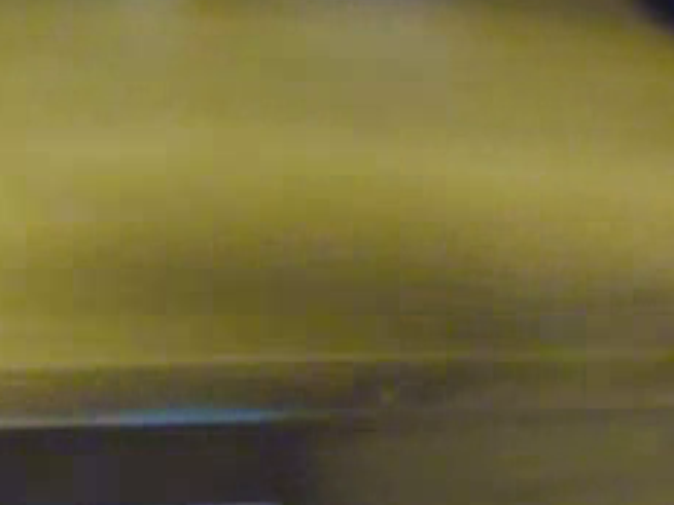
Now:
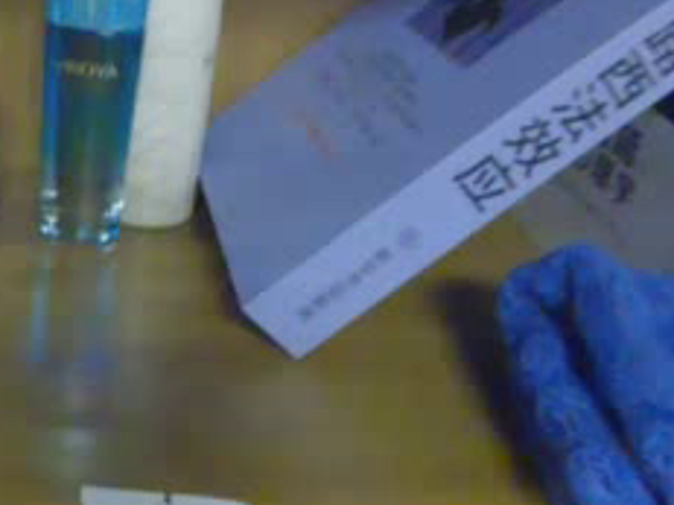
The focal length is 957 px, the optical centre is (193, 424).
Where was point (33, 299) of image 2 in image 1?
out of view
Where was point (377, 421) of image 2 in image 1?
out of view
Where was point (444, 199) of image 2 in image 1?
out of view
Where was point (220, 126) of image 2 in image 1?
out of view
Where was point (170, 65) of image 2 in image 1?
out of view
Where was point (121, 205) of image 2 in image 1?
out of view
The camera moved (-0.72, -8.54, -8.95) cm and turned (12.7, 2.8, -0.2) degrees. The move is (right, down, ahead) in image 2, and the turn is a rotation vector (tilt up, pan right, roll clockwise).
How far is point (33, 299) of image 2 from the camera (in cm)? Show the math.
Same point in image 1: out of view, so can't triangulate
Depth ≈ 36.0 cm
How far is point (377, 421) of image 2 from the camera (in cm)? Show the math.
Same point in image 1: out of view, so can't triangulate
Depth ≈ 32.3 cm
